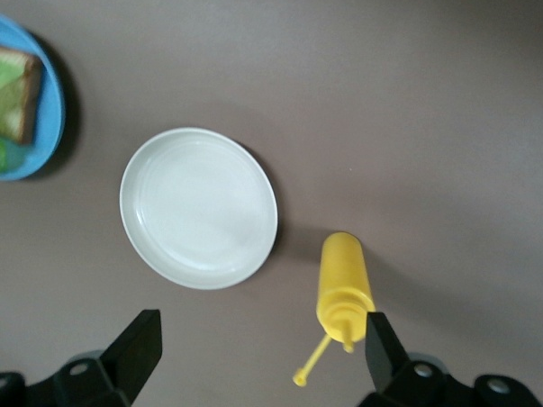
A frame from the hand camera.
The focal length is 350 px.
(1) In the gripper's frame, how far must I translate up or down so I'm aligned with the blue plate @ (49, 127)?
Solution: 11.0 cm up.
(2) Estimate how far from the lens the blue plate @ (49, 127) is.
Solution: 43.9 cm.
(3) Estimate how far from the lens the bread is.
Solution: 40.8 cm.
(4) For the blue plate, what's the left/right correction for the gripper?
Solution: 29.4 cm left.
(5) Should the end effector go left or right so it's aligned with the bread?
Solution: Left.
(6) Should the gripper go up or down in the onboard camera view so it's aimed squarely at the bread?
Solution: Up.
